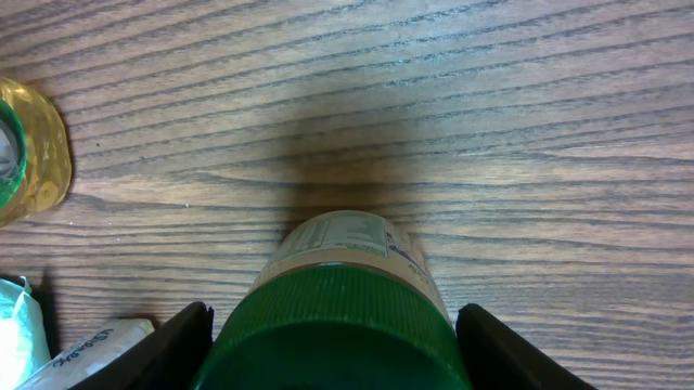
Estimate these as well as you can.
If you had to move the small oil bottle by hand to line it up with the gripper, which sideways direction in the image would you move it?
Answer: right
Take the green-lidded jar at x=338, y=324 as the reference point: in the frame, is the small oil bottle up or down from it?
Answer: up
In terms of the image's left and right, which way does the small oil bottle go to reach the green-lidded jar?
Answer: right
compared to the green-lidded jar, is the small oil bottle farther from or closer to the camera?
Answer: farther
